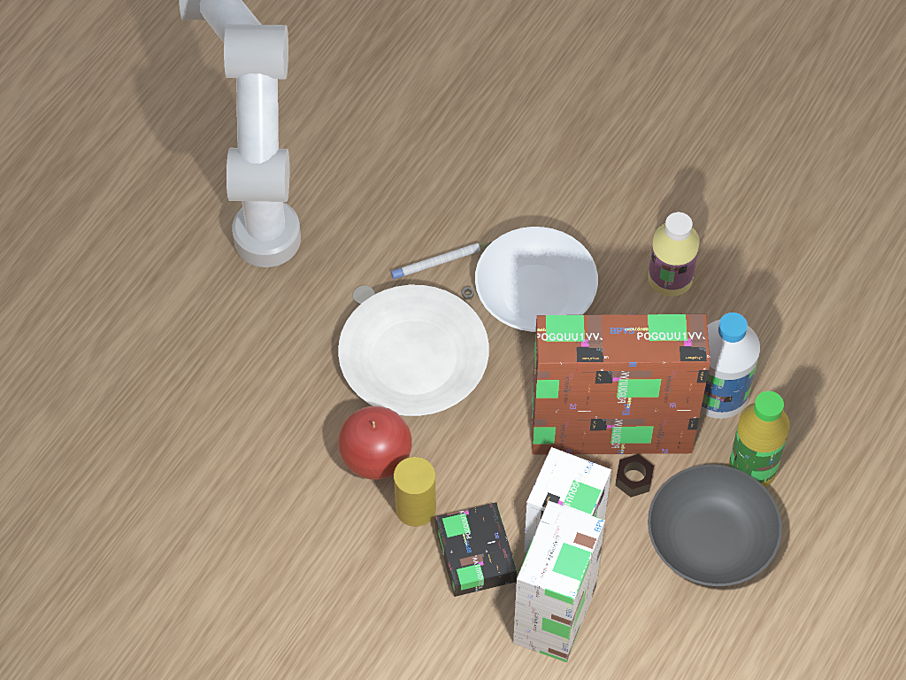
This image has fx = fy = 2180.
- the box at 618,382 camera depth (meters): 2.3
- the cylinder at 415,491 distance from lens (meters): 2.3
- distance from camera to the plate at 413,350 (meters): 2.5
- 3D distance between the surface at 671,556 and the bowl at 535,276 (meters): 0.4
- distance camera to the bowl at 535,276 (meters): 2.5
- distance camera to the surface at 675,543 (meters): 2.4
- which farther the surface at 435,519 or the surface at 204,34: surface at 204,34
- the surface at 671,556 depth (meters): 2.4
